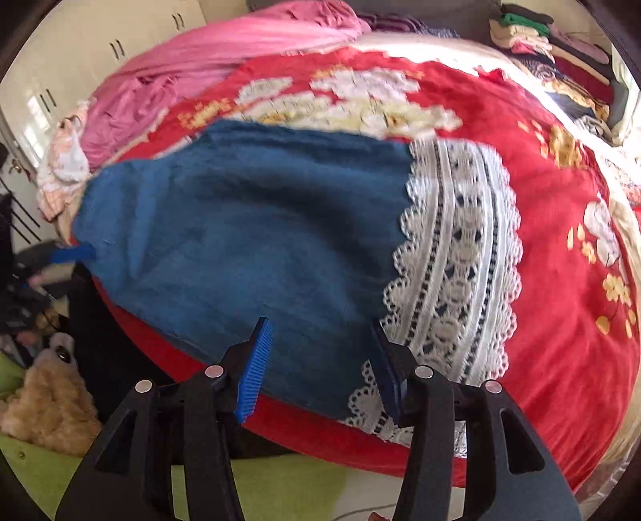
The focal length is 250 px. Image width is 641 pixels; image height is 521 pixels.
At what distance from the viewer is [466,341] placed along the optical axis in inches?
3.75

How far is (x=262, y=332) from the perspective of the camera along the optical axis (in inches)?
4.12

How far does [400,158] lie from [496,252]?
0.302 ft

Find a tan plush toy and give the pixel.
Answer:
(44, 405)

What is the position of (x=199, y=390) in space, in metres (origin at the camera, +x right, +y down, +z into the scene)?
(-0.038, 0.040, 0.064)

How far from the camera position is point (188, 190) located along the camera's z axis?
0.679 feet

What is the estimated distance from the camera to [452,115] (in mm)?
221

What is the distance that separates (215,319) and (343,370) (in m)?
0.088

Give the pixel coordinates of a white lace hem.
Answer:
(457, 261)

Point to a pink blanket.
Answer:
[208, 51]

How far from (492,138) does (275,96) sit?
12.35 inches

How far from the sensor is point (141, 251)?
0.195m

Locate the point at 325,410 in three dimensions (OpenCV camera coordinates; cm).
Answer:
(0.3, 7.7, 11.2)

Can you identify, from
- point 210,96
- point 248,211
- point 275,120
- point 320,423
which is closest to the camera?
point 320,423

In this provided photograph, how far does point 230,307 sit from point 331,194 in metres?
0.098

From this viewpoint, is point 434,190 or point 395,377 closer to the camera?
point 395,377

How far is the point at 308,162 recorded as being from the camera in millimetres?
178

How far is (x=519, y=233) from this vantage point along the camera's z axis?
0.122m

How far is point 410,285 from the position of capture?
4.71 inches

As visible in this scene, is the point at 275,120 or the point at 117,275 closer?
the point at 117,275
